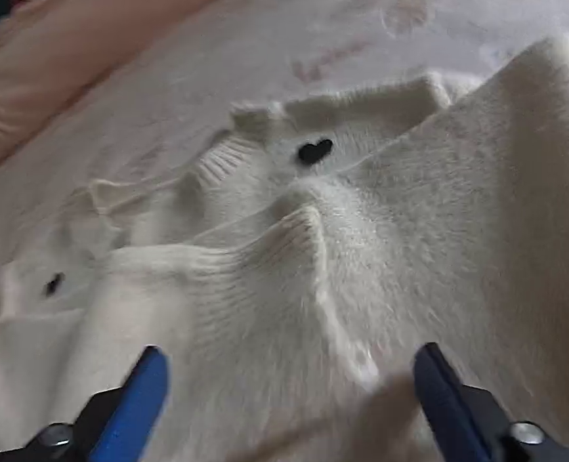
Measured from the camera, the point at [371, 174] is 18 centimetres away.
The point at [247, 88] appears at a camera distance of 30 centimetres.
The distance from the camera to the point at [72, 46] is 57 centimetres.
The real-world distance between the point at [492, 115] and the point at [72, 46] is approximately 65 centimetres.
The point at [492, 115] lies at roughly 15 centimetres from the camera.
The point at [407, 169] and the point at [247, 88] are 18 centimetres apart.
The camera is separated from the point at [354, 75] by 25 centimetres.
